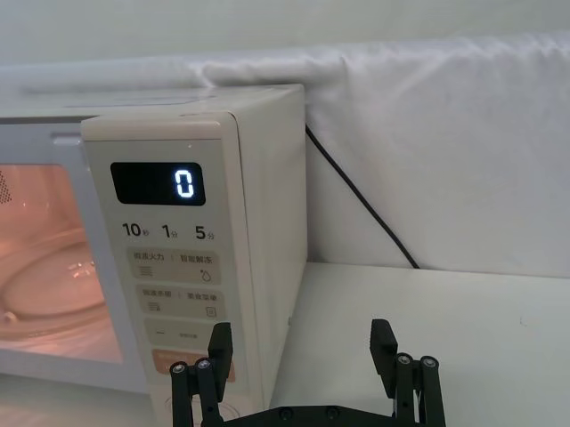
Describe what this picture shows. A white microwave with a lit interior and a digital panel stands on a white surface in front of white fabric, with a black cord behind it and a black gripper at the bottom of the view.
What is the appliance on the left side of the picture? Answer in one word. Microwave
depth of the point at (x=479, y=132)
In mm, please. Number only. 403
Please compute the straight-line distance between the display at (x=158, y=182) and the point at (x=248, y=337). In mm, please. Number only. 110
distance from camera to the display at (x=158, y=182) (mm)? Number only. 185
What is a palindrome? A palindrome is a word or phrase that reads the same forwards and backwards, such as "level".
